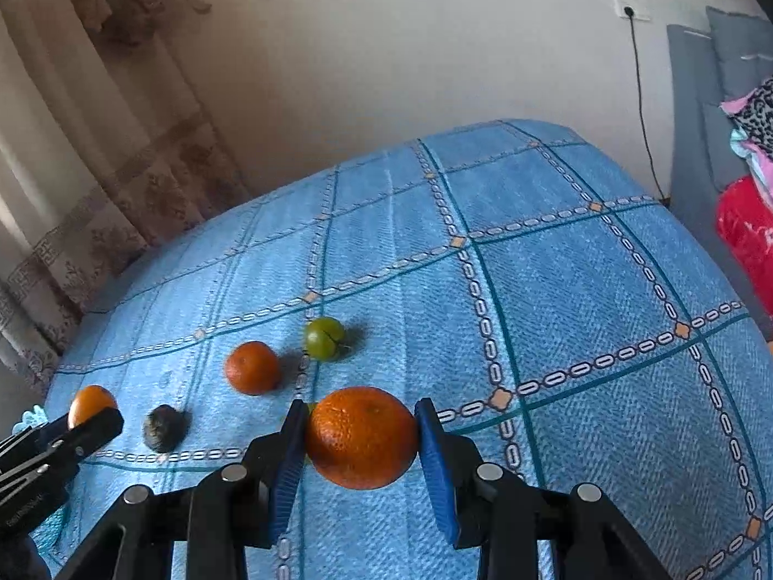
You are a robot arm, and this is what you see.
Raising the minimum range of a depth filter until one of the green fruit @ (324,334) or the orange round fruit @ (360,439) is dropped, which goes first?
the orange round fruit
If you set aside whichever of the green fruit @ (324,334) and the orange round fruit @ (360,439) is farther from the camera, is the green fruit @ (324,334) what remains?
no
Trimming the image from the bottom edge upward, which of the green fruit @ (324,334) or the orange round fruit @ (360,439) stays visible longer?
the green fruit
